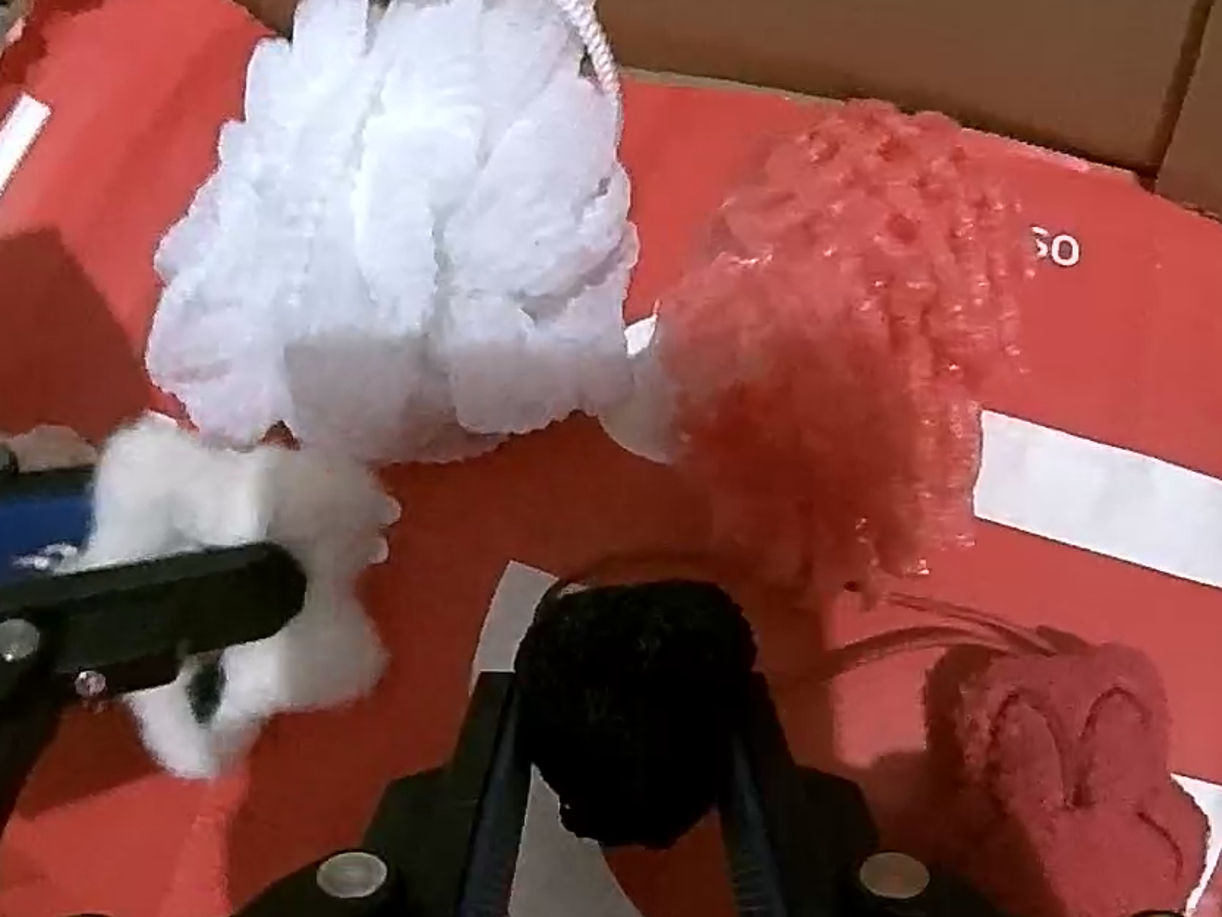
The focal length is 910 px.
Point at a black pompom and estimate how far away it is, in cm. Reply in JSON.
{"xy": [633, 684], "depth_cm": 10.4}
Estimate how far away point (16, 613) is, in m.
0.10
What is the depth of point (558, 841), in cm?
14.3
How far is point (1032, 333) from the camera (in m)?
0.16
